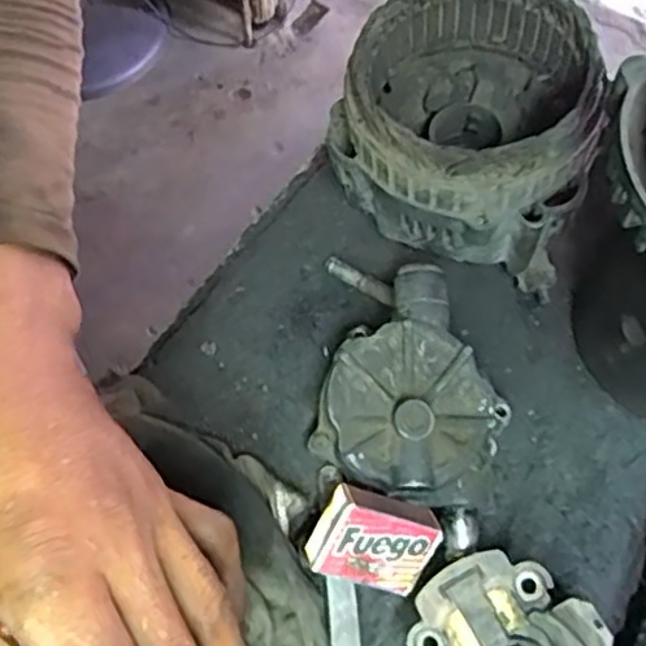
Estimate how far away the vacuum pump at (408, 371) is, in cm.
38.4
